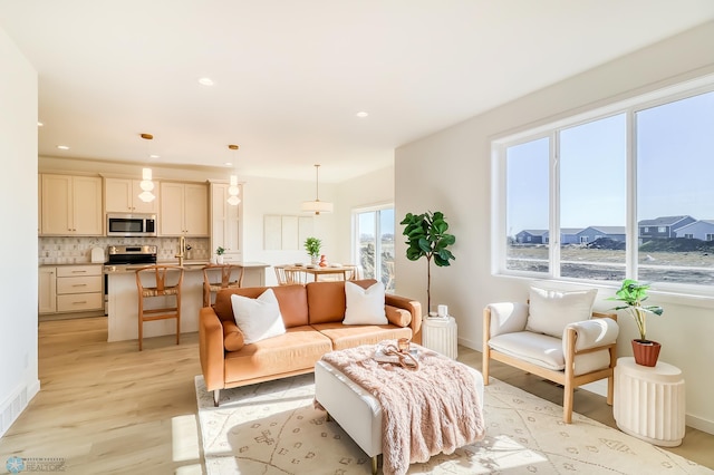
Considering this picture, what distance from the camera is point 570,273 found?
3463 millimetres

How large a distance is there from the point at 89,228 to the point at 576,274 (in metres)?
7.46

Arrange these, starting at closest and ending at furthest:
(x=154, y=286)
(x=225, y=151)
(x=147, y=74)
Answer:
(x=147, y=74) → (x=154, y=286) → (x=225, y=151)

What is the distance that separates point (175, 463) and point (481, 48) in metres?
3.57

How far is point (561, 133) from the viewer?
3533 mm

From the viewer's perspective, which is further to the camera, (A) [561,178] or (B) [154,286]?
(B) [154,286]

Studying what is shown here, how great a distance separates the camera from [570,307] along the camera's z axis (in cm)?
294

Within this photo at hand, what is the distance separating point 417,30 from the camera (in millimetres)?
2465

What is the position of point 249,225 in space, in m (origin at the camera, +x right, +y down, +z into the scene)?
(-2.41, -0.26, 7.74)

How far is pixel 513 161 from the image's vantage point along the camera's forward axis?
4012mm

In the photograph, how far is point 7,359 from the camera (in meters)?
2.53

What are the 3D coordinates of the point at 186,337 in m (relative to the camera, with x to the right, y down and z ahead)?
(-2.34, 1.37, 4.75)

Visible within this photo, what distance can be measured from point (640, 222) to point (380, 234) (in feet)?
16.3

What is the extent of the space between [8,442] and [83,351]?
211 cm

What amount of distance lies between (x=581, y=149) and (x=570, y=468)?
2.74 m

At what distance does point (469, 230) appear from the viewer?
4.30 m

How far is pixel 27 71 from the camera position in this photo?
112 inches

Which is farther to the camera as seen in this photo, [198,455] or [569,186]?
[569,186]

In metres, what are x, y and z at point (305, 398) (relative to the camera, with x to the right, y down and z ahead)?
(-0.44, 1.37, 2.94)

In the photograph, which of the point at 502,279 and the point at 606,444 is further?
the point at 502,279

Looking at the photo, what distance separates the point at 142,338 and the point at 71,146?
11.1 ft

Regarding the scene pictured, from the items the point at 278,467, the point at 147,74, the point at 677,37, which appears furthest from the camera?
the point at 147,74

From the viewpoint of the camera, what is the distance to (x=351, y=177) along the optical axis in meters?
8.08
